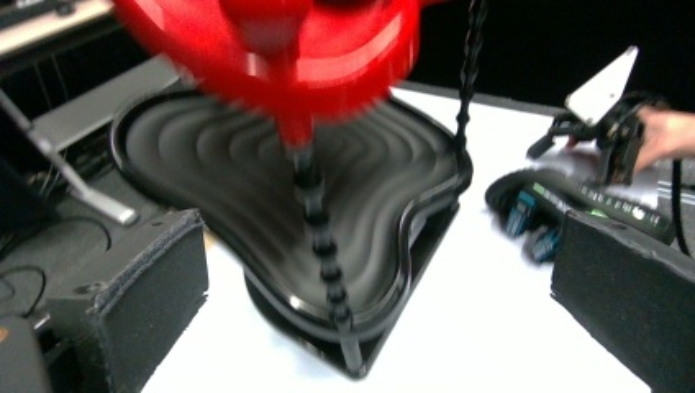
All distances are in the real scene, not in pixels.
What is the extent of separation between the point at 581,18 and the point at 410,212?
4.123 feet

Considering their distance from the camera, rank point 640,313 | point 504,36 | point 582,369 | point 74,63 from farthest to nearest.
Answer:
point 74,63 → point 504,36 → point 582,369 → point 640,313

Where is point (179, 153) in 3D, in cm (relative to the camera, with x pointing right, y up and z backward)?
(-17.1, 4.4, -36.0)

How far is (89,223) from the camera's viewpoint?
1.616 m

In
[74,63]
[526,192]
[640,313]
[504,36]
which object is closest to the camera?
[640,313]

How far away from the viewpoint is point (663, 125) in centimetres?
42.8

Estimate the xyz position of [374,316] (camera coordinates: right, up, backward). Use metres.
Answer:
(0.022, -0.098, -0.291)

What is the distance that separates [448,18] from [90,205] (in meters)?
1.816

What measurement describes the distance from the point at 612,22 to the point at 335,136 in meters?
1.243

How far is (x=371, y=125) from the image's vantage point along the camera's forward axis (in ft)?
1.447

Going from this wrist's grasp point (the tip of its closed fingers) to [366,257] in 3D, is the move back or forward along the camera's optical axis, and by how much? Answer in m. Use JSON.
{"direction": "forward", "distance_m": 0.216}

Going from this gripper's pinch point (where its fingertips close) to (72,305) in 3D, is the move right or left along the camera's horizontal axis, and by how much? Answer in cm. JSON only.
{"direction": "left", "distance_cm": 5.1}

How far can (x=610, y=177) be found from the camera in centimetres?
44.2

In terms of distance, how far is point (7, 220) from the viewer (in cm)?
143.4

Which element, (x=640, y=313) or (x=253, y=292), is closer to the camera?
(x=640, y=313)

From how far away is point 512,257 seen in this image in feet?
1.413

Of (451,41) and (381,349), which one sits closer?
(381,349)

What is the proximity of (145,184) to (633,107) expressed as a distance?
0.539 m

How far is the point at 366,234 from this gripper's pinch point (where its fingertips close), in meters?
0.233

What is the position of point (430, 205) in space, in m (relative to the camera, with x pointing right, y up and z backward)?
(0.085, -0.009, -0.368)

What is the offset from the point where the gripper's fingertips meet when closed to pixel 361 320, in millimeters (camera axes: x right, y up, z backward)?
(2, -93, -175)

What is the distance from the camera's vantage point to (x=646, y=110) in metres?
0.436

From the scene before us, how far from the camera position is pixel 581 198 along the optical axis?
38.4 centimetres

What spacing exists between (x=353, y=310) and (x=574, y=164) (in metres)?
0.428

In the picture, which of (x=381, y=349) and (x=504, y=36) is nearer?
(x=381, y=349)

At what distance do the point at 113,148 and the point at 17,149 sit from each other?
201.1 centimetres

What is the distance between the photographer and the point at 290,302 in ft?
0.933
